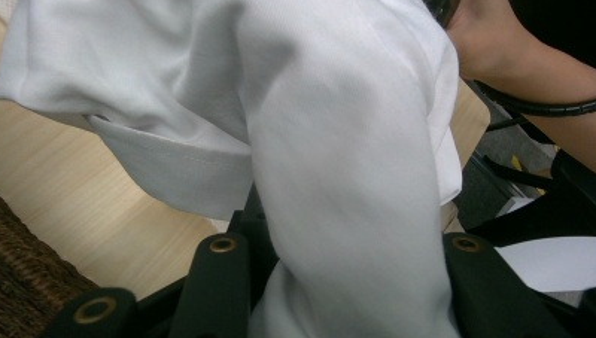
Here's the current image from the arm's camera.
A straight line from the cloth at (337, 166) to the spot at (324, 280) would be two centimetres long.
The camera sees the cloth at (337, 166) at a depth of six centimetres.
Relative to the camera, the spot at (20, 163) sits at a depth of twenty-eight centimetres.
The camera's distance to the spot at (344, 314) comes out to six centimetres.
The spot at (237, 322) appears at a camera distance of five centimetres.
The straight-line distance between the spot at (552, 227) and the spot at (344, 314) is sixty-five centimetres.
